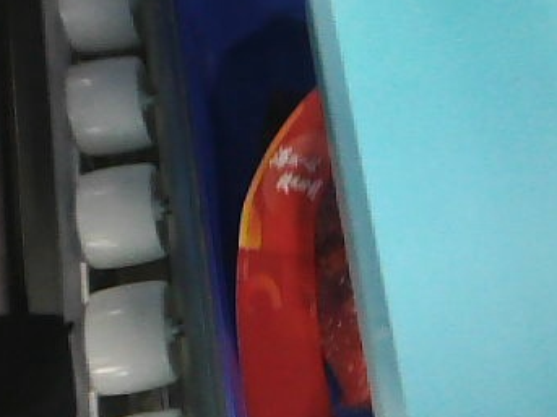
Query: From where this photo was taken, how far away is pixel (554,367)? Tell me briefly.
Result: Around 24.0 centimeters.
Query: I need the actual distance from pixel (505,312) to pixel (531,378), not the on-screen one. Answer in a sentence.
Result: I get 2.0 centimeters.
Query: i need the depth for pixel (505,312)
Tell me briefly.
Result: Close to 24.2 centimeters.
